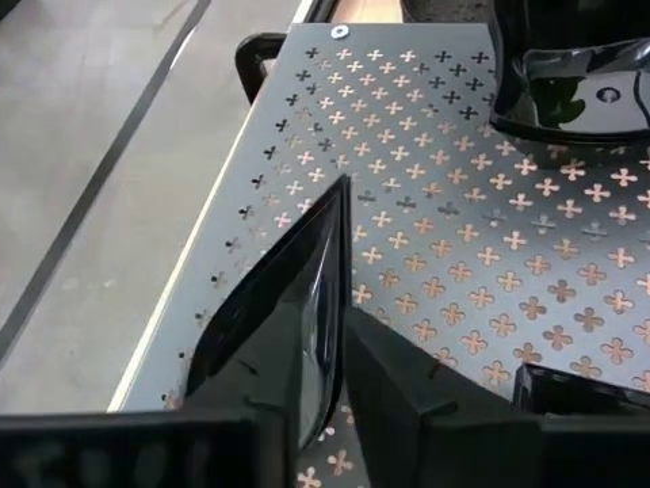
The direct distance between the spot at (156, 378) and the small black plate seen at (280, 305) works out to 8.6 centimetres.
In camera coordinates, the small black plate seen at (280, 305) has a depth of 10.5 centimetres.
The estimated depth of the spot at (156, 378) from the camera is 16.1 centimetres.
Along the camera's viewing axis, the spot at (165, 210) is 143.0 centimetres out.
